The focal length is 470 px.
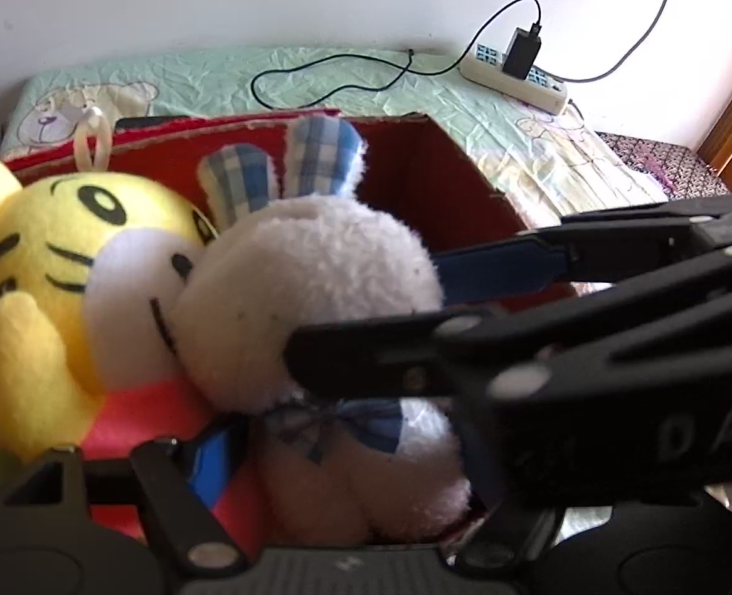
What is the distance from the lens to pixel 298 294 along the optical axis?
0.118 m

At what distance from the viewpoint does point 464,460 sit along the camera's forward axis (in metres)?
0.132

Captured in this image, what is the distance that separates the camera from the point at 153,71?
44.9 cm

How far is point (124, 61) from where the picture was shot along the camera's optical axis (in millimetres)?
454

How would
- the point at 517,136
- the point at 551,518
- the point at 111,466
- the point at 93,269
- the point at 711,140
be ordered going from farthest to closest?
the point at 711,140 > the point at 517,136 > the point at 93,269 > the point at 111,466 > the point at 551,518

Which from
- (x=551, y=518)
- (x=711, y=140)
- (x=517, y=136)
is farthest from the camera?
(x=711, y=140)

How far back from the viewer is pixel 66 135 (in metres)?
0.354

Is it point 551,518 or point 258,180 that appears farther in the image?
point 258,180

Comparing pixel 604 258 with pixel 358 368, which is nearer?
pixel 358 368

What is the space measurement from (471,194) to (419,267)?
108 millimetres

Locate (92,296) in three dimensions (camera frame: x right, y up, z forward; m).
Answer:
(-0.075, 0.000, 0.113)

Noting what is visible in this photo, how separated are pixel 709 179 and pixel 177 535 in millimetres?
1475

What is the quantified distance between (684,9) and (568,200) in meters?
0.747

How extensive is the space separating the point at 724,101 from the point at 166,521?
1.621 metres

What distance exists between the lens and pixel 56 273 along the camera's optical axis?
0.108 metres

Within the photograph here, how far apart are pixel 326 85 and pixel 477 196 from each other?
1.164 feet

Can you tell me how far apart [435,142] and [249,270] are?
15.1 centimetres

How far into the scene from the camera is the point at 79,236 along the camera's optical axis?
0.379 ft

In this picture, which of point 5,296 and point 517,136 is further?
point 517,136

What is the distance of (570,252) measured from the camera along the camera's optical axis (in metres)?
0.133

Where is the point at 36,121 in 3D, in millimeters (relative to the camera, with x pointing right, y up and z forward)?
(-328, 179, 357)

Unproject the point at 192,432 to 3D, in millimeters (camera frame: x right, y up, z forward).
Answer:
(-50, -39, 126)

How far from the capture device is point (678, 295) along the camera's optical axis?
6.5 centimetres
